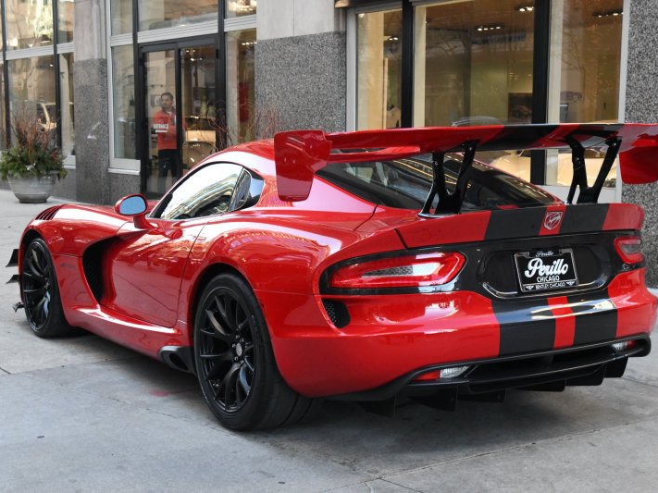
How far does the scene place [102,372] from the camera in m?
5.29

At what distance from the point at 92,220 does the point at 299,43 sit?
6.72 meters

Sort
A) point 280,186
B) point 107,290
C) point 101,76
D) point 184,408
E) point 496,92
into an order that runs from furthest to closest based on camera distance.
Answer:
point 101,76, point 496,92, point 107,290, point 184,408, point 280,186

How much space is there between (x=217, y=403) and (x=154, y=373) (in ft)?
3.73

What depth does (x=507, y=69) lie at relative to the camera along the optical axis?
959cm

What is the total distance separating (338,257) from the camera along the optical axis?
3668mm

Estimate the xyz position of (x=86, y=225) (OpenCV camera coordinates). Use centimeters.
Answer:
(-147, -13, 562)

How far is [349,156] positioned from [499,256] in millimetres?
838

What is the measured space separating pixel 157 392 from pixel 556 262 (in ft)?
7.24

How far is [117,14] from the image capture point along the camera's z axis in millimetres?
16113

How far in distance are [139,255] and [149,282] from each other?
0.69 ft

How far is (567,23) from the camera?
9008 millimetres

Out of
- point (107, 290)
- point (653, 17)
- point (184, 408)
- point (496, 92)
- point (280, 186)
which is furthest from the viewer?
point (496, 92)

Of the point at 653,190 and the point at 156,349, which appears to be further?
the point at 653,190

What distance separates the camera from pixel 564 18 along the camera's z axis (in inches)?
355

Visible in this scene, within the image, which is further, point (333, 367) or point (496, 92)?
point (496, 92)

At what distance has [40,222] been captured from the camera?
20.1ft

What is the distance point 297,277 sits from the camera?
3.78 metres

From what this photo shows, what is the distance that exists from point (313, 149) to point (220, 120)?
10.2m

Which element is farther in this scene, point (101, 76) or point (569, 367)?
point (101, 76)

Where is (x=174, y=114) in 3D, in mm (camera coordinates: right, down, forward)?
(-2469, -2115, 14832)

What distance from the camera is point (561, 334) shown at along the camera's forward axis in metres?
3.79

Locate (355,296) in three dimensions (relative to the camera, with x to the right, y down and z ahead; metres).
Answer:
(0.11, 0.20, 3.62)
